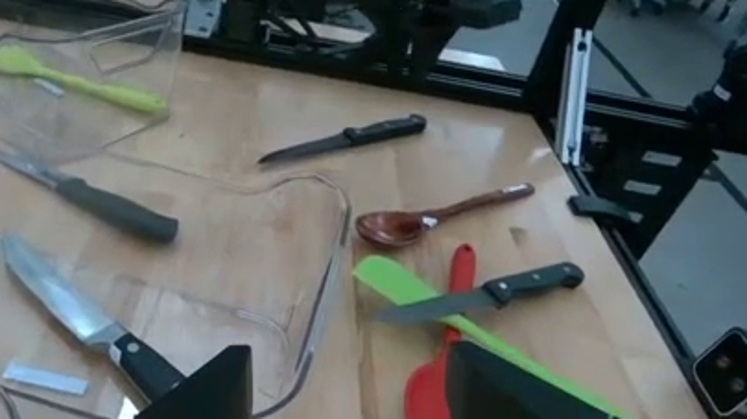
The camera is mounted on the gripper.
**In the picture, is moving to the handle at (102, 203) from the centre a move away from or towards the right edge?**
Away from

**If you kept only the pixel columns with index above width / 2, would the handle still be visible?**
No

